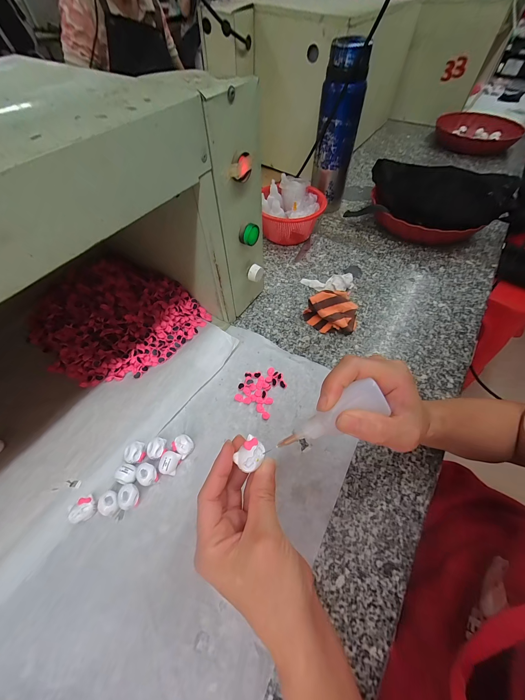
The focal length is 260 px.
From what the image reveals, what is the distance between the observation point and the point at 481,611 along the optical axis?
221 mm

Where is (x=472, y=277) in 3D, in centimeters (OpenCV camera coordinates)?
(40.8, -14.1, 51.1)

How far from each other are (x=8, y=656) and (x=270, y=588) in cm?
28.0

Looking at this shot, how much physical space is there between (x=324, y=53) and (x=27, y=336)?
79.6cm

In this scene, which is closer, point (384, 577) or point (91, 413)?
point (384, 577)

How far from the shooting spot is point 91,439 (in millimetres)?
328

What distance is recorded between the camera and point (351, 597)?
0.845ft

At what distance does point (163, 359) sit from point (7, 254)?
238 millimetres

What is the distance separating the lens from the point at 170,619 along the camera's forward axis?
0.250 metres

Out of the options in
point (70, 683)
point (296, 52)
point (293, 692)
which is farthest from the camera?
point (296, 52)

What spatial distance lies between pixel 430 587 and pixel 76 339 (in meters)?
0.544

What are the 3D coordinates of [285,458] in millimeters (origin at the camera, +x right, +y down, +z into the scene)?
(29, 136, 328)

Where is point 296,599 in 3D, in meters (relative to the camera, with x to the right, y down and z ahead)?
(0.021, 0.156, 0.164)

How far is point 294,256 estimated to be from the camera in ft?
1.819

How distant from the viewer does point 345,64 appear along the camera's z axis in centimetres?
44.7

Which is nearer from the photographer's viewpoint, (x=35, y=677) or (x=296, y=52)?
(x=35, y=677)

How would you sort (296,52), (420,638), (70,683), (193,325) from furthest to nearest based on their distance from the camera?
(296,52), (193,325), (420,638), (70,683)

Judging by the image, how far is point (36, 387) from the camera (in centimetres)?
37.1

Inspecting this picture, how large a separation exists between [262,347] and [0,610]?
0.397m

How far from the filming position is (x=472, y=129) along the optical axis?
2.840 ft

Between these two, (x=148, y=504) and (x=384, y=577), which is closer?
(x=384, y=577)

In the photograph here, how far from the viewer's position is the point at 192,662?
23.4 cm

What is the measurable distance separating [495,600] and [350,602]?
0.119m
